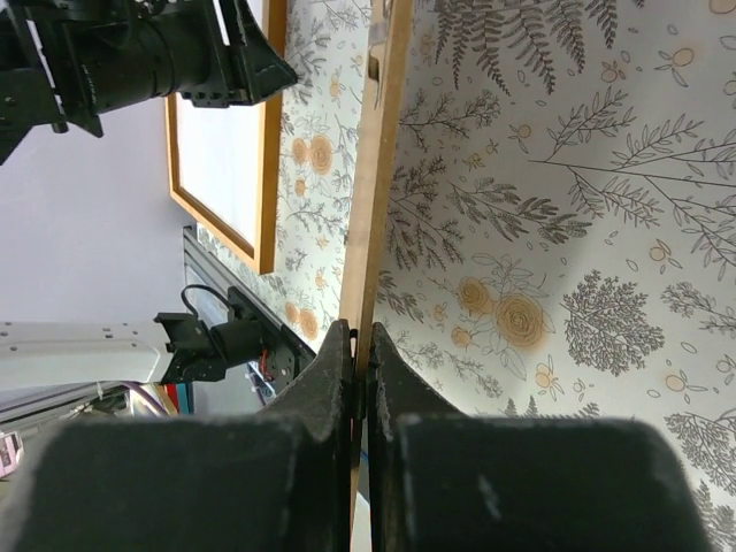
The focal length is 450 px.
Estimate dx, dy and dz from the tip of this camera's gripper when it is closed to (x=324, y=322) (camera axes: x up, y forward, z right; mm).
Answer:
(-34, 368, -45)

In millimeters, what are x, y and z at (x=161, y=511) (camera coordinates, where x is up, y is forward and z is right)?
(-16, 31, -14)

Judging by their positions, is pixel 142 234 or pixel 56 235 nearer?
pixel 56 235

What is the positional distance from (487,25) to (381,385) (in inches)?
11.13

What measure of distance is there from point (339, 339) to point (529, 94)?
0.754 ft

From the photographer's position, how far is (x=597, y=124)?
0.823ft

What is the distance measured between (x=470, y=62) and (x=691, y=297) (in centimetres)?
19.9

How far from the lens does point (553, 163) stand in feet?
0.902

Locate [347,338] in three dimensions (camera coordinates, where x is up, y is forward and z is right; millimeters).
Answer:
(-17, 125, -5)

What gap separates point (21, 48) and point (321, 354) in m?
0.319

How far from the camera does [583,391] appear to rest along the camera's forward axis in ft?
0.947

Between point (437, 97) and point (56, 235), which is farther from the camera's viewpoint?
point (56, 235)

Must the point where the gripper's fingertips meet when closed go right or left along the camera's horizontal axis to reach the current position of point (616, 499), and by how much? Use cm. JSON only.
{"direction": "right", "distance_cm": 2.0}

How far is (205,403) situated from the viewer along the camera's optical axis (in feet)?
3.068

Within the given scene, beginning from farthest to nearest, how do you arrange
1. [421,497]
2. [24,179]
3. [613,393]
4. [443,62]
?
[24,179] → [443,62] → [613,393] → [421,497]

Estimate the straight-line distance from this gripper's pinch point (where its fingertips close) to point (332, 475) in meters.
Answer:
0.099

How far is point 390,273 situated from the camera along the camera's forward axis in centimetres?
41.2

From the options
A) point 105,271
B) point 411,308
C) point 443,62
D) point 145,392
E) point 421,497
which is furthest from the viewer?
point 105,271

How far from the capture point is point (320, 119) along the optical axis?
44.9cm

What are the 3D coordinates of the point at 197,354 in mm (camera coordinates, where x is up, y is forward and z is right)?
(-94, 549, -206)

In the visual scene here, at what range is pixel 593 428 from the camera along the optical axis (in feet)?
0.113

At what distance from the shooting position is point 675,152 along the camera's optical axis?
225 millimetres

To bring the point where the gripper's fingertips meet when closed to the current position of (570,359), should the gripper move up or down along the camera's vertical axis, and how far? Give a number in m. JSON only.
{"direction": "down", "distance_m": 0.036}

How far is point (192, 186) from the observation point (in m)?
0.762

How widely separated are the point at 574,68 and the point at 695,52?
2.29 inches

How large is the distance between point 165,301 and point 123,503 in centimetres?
93.3

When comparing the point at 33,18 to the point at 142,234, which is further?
the point at 142,234
